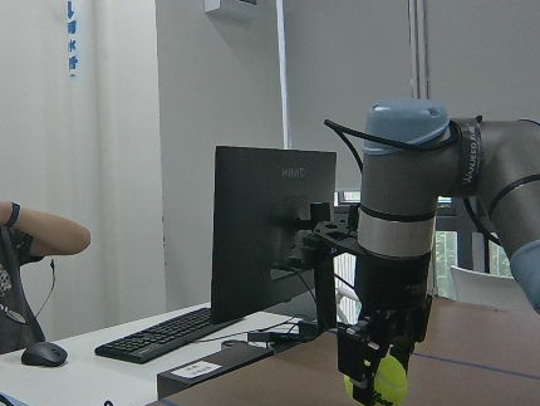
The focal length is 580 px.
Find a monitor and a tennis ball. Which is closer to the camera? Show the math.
Monitor: pixel (268, 189), depth ≈ 114.1 cm
Tennis ball: pixel (389, 378), depth ≈ 62.7 cm
Comparison: 62.7 < 114.1
Answer: tennis ball
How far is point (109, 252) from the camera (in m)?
2.700
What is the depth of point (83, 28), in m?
2.608
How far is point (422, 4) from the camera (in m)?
1.276
